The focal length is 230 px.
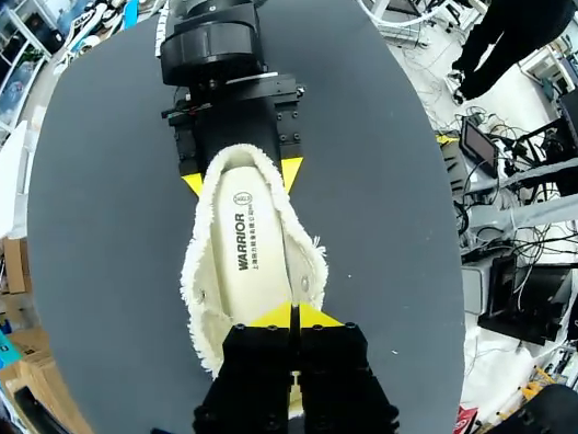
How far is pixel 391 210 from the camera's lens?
239 mm

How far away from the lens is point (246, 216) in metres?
0.20

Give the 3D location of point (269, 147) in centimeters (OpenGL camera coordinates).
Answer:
(-2.1, 7.5, -24.1)

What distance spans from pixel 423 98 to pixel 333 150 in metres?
1.37

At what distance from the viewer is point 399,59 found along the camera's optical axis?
1168 mm

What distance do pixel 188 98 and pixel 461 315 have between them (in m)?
0.41

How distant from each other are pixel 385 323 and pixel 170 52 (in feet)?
1.01

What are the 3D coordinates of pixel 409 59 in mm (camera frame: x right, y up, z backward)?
(834, 1109, -1180)

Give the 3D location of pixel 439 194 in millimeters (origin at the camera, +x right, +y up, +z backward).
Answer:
(189, 29, -246)

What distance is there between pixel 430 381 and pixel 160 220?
40.2 centimetres

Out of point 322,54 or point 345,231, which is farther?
point 322,54

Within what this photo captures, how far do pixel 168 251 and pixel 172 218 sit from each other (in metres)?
0.04

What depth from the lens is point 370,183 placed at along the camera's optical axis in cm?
24.2

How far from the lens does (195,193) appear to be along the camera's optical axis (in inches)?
9.09

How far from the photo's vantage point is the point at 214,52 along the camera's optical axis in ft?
0.32

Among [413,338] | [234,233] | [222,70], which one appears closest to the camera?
[222,70]

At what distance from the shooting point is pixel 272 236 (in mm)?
201

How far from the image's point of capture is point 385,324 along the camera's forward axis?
22.2 centimetres

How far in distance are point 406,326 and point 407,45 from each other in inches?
73.61

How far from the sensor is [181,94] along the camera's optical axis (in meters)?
0.24

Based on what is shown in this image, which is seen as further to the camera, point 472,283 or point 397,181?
point 472,283

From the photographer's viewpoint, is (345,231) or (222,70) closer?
(222,70)

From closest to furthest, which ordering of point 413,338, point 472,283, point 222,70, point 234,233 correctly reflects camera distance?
point 222,70 < point 234,233 < point 413,338 < point 472,283
